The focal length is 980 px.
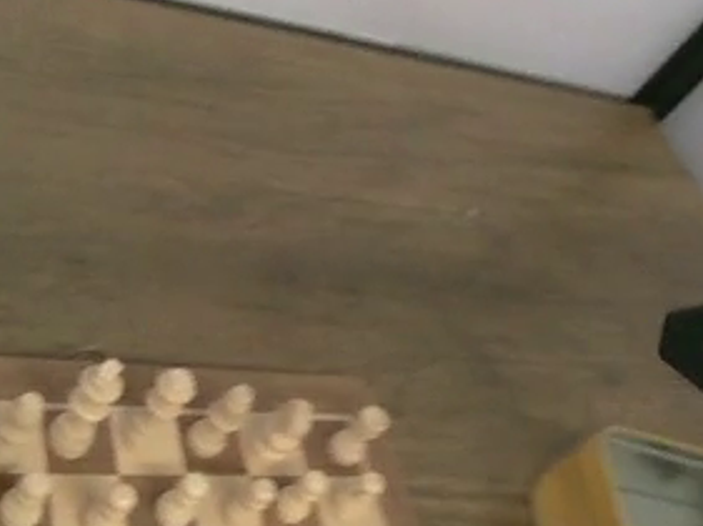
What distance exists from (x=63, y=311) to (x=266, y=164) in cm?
19.7

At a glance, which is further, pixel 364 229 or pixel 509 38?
pixel 509 38

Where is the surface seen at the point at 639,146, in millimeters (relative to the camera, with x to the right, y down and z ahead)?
(254, -104, 907)

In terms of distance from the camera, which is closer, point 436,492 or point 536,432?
point 436,492

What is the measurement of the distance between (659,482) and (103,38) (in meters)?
0.435

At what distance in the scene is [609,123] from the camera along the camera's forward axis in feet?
2.983

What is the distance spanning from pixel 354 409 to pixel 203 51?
0.978 ft

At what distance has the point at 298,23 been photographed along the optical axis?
2.586 feet

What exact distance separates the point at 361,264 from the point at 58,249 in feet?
0.638

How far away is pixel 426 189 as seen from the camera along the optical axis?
27.35 inches

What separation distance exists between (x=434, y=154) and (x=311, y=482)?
0.363 m

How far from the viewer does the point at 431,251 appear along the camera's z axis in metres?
0.652

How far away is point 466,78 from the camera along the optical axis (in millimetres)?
831

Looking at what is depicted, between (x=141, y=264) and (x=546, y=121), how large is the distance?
45.2cm

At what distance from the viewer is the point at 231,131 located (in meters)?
0.626

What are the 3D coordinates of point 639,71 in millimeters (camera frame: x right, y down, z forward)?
(278, -187, 988)

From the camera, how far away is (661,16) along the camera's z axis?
93.2cm

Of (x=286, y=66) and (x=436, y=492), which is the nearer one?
(x=436, y=492)

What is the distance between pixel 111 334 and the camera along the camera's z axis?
18.71 inches

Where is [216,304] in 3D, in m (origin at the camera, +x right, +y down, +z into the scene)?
(-0.073, 0.022, 0.524)

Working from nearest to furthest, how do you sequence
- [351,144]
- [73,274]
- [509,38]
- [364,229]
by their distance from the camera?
[73,274] < [364,229] < [351,144] < [509,38]

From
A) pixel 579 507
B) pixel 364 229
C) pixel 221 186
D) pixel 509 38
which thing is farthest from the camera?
pixel 509 38

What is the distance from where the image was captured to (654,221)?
828 mm
